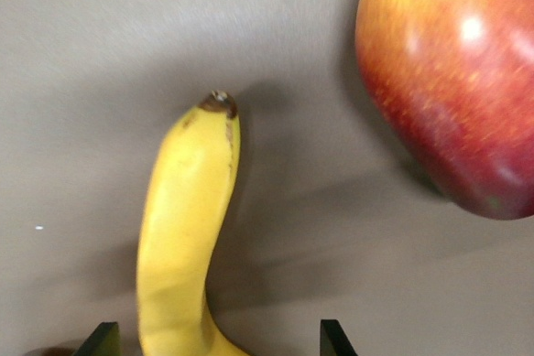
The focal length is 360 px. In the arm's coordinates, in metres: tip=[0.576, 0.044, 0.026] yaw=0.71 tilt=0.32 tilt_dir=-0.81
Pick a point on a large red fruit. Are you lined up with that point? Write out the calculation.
Large red fruit: at (460, 92)
Going straight down, the gripper lands at: (224, 280)
Error right in the image ≈ 0.080 m
Error up in the image ≈ 0.108 m
Image right, in the arm's axes = (cos(yaw), sin(yaw)) = (cos(0.71), sin(0.71)) = (0.758, 0.652)
Image up, in the arm's axes = (-sin(yaw), cos(yaw)) = (-0.652, 0.758)
Move = error right × image right + error up × image up = 0.080 × (0.758, 0.652) + 0.108 × (-0.652, 0.758) = (-0.010, 0.134) m
New position = tip + move = (0.576, 0.044) + (-0.010, 0.134) = (0.566, 0.178) m
Length of the move = √((-0.010)² + 0.134²) = 0.134 m
Lined up (within 0.02 m)? 0.134 ≥ 0.02, so no
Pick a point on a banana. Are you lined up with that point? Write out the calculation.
Banana: at (181, 247)
Going straight down, the gripper lands at: (224, 280)
Error right in the image ≈ -0.015 m
Error up in the image ≈ 0.046 m
Image right, in the arm's axes = (cos(yaw), sin(yaw)) = (cos(0.71), sin(0.71)) = (0.758, 0.652)
Image up, in the arm's axes = (-sin(yaw), cos(yaw)) = (-0.652, 0.758)
Move = error right × image right + error up × image up = -0.015 × (0.758, 0.652) + 0.046 × (-0.652, 0.758) = (-0.041, 0.025) m
New position = tip + move = (0.576, 0.044) + (-0.041, 0.025) = (0.535, 0.069) m
Length of the move = √((-0.041)² + 0.025²) = 0.048 m
Lined up (within 0.02 m)? 0.048 ≥ 0.02, so no
